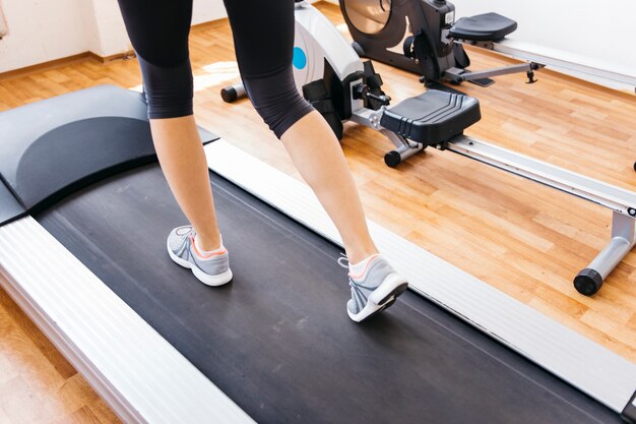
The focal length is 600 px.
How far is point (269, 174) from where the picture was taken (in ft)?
6.18

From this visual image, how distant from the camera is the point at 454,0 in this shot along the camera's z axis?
10.9 ft

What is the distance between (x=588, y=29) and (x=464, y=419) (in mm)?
2365

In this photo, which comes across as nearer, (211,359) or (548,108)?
(211,359)

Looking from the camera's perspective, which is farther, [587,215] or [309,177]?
[587,215]

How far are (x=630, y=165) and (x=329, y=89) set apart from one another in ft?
3.76

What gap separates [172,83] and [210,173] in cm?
80

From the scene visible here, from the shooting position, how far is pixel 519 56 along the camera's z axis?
236 cm

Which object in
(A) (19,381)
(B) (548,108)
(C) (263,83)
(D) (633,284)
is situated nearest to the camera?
(C) (263,83)

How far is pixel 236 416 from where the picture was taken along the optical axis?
3.54 ft

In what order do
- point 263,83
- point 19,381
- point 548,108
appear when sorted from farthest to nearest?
point 548,108 → point 19,381 → point 263,83

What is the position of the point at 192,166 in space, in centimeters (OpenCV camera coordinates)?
(-25, -9, 120)

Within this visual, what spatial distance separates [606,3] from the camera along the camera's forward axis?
274cm

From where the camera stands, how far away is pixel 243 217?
5.52 feet

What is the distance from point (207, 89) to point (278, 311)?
67.3 inches

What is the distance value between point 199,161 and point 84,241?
54cm

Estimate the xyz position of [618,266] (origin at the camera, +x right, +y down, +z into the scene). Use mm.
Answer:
(855, 156, 1700)

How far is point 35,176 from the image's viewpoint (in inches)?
67.2

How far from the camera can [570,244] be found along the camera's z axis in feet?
5.86

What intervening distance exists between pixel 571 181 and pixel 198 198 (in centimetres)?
106

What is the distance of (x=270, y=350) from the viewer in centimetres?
124

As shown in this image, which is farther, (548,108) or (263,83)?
(548,108)

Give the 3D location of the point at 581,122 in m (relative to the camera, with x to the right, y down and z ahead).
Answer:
(1.10, -0.37, 2.50)
